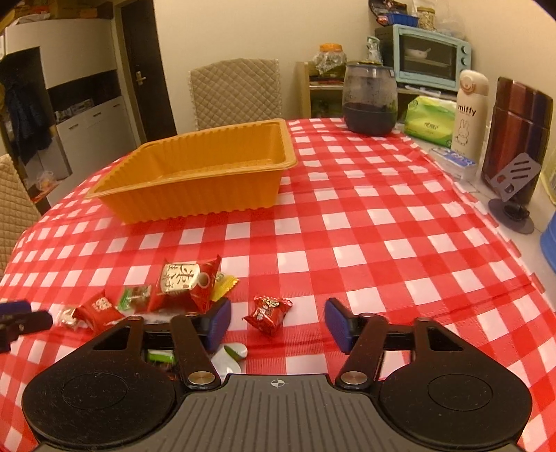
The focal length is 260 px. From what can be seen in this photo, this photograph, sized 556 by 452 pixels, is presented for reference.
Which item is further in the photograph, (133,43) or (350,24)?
(133,43)

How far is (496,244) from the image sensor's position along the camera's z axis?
8.74 inches

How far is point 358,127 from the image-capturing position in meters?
0.50

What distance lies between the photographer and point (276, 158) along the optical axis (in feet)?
1.24

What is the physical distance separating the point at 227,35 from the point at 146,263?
4.423ft

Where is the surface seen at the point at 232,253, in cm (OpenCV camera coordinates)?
(-4.5, 1.3, 25.8)

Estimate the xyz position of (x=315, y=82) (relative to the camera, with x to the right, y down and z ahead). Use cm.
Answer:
(16.2, -67.9, 96.5)

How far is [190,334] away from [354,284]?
0.540 feet

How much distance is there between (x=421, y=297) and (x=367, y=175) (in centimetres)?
21.8

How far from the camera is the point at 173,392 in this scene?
49mm

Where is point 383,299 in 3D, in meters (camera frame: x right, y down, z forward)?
(0.086, 0.049, 0.196)

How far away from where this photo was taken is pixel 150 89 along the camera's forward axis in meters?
2.47

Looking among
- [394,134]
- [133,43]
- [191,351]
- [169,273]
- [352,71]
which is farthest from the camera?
[133,43]

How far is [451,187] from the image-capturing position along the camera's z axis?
12.27 inches

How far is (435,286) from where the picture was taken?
19.8 cm

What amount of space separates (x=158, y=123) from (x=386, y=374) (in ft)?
11.18

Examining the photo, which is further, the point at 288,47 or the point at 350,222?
the point at 288,47

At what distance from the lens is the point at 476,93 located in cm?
29.6

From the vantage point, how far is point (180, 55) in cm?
107.9

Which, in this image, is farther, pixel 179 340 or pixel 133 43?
pixel 133 43

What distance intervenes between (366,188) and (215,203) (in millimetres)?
197

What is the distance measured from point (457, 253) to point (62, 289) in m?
0.46

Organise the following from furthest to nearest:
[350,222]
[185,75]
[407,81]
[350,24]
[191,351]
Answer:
[185,75]
[350,24]
[407,81]
[350,222]
[191,351]
